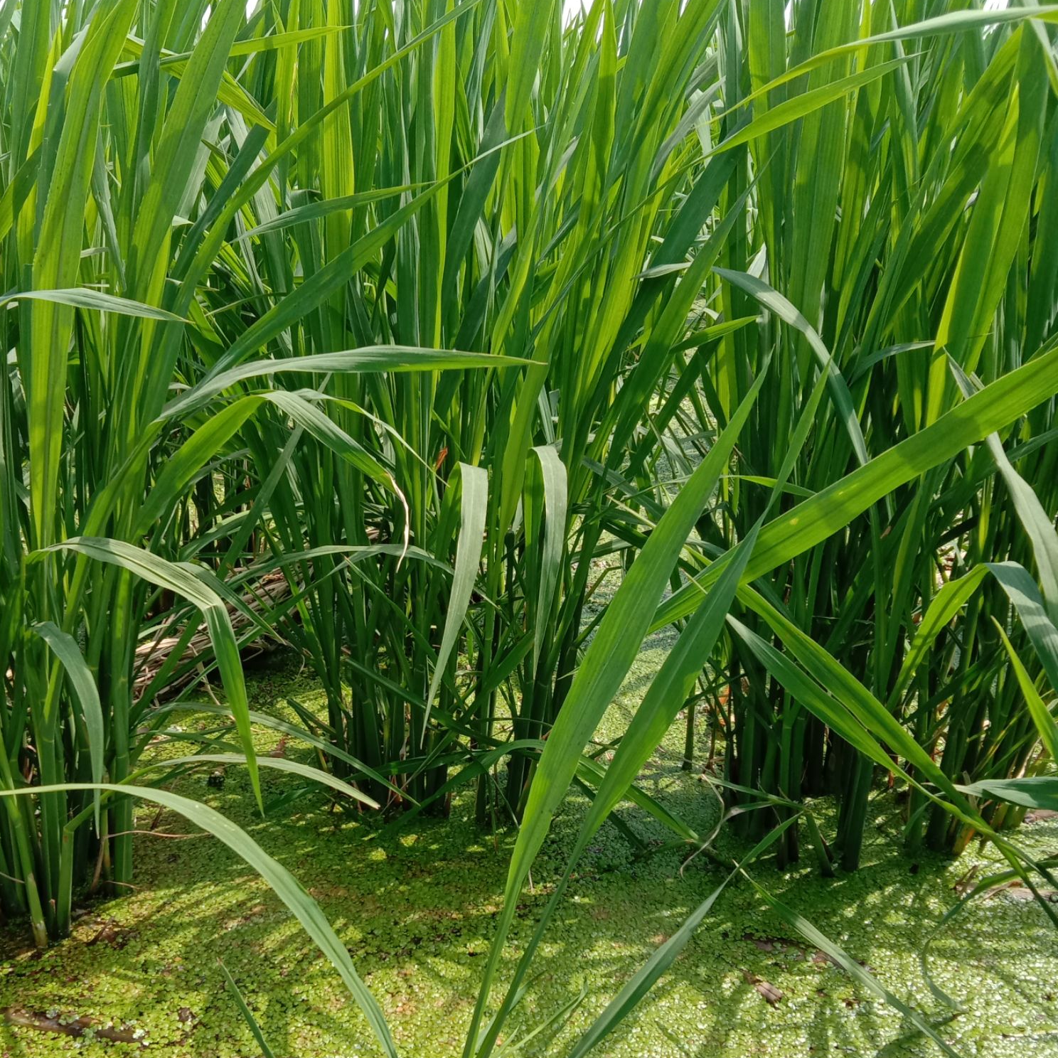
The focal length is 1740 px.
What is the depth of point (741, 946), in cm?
110.5
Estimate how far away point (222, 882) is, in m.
1.173
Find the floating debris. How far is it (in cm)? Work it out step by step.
Location: (70, 1026)
Endpoints: (5, 1014), (139, 1039)
Size in the image = √((139 − 5)² + (1039 − 1014)²) = 136 px
Actual size ≈ 8.0 cm
Distance = focal length × actual size ÷ size in the image = 1740 × 8.0 ÷ 136 = 102.4 cm
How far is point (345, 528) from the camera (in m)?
1.151
